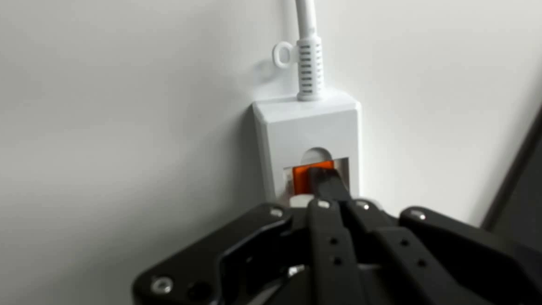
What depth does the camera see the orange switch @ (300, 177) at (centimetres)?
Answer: 16.6 cm
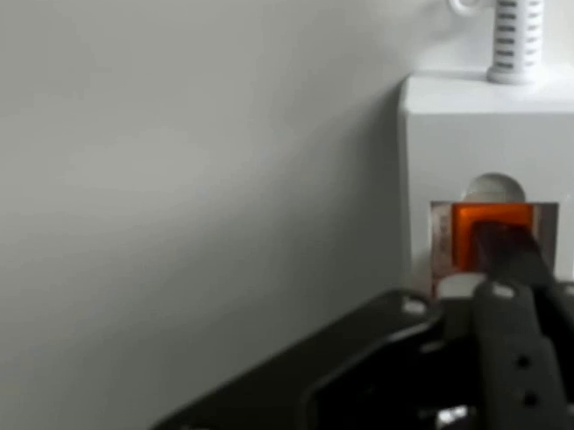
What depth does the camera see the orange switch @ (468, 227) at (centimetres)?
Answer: 16.1 cm
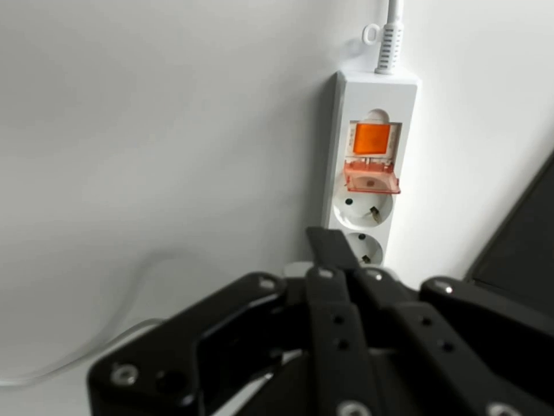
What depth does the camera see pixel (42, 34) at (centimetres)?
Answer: 29.3 cm
